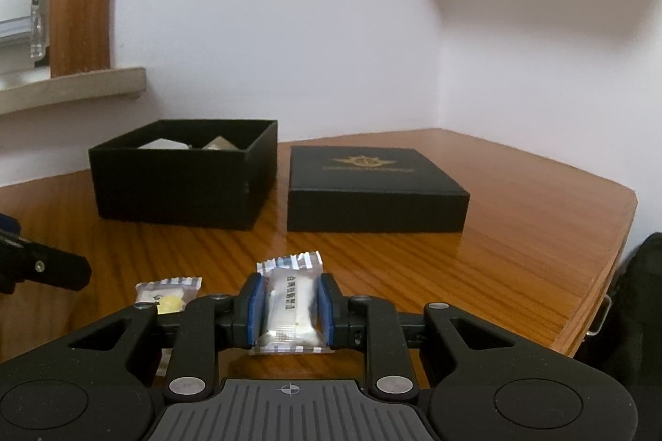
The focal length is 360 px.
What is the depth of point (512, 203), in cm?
29.5
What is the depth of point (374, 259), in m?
0.21
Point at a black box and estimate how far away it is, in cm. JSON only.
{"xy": [349, 189], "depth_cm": 23.3}
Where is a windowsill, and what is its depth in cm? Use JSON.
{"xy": [30, 89], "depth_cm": 28.2}
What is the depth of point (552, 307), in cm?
15.2
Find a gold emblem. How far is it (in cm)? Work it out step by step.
Position in the image: (362, 162)
Endpoints: (338, 158), (389, 164)
Span in the image = √((389 - 338)² + (164 - 158)²) = 51 px
Real span ≈ 4.4 cm
Distance from the camera = focal length · real span / span in the image = 360 · 4.4 / 51 = 31.1 cm
